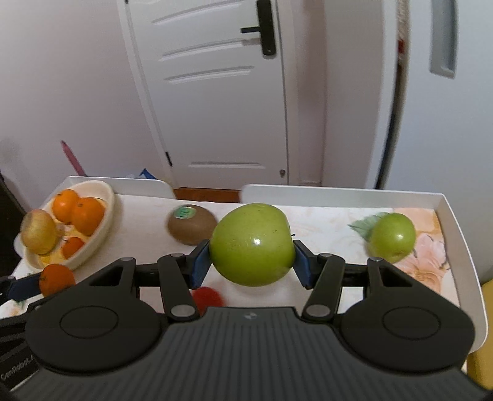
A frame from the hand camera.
Would you mind estimating how wide the big green apple at <253, 243> is? Roughly is fine.
around 4 cm
Between the big green apple at <253, 243> and the flowered cloth at <425, 246>, which is further from where the shot was taken?
the flowered cloth
